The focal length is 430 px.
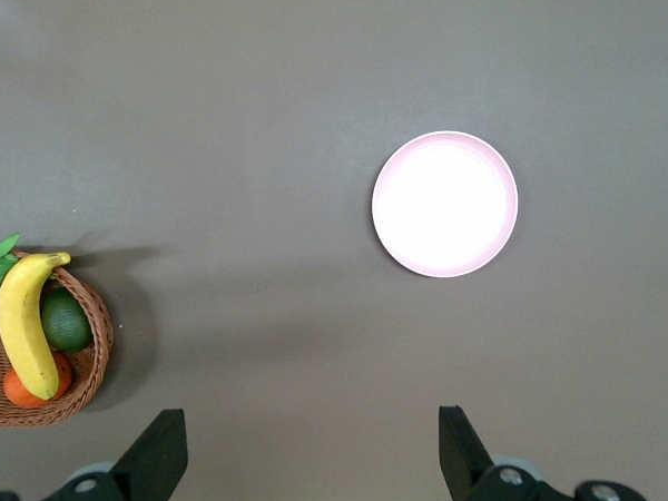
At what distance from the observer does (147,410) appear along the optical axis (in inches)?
25.69

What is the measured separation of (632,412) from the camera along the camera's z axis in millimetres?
622

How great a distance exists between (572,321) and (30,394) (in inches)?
29.45

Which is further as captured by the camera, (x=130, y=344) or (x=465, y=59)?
(x=130, y=344)

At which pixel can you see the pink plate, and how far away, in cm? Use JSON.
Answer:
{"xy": [443, 204], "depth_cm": 58.9}

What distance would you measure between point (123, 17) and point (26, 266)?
1.156 feet

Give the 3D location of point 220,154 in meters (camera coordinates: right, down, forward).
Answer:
(-0.157, -0.134, 0.603)

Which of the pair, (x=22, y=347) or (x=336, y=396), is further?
(x=336, y=396)

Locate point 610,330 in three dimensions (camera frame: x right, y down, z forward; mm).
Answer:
(400, 115, 609)

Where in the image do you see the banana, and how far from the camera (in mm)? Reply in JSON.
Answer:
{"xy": [25, 317], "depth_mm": 534}

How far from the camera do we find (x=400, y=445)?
2.109 ft

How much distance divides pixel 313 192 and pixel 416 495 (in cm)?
48.9

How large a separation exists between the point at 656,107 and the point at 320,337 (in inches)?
22.04

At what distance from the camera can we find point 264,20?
58.1 cm

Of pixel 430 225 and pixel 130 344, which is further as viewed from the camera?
pixel 130 344

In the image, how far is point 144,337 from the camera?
25.17 inches

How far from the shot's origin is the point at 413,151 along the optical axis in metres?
0.580

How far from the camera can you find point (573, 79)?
57.2 cm

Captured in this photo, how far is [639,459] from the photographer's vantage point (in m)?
0.630
